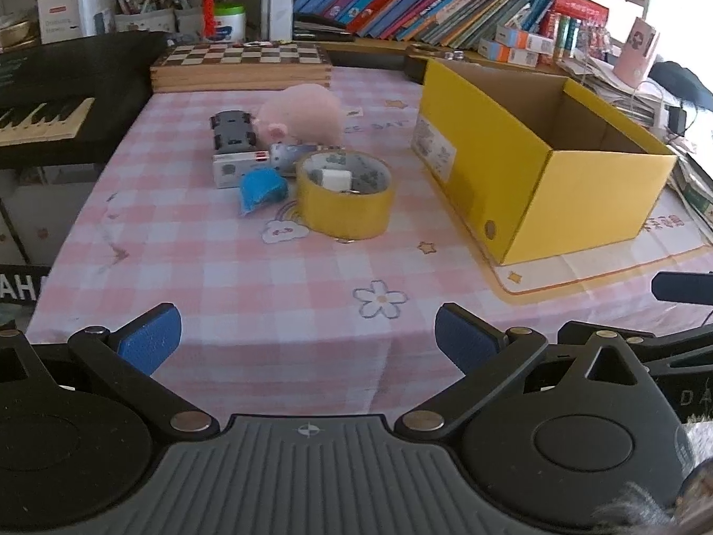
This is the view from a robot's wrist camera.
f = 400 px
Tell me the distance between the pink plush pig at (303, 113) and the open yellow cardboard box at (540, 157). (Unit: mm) Roughly 243 millimetres.
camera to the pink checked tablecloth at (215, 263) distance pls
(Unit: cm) It's roughly 30.8 centimetres from the lens.
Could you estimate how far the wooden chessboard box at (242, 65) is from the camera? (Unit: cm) I'd estimate 57.5 centimetres.
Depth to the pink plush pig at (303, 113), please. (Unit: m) Somewhere near 0.409 metres.
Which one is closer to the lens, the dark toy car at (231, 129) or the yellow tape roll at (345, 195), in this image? Pretty sure it's the yellow tape roll.
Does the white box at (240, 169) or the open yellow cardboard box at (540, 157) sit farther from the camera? The white box is farther.
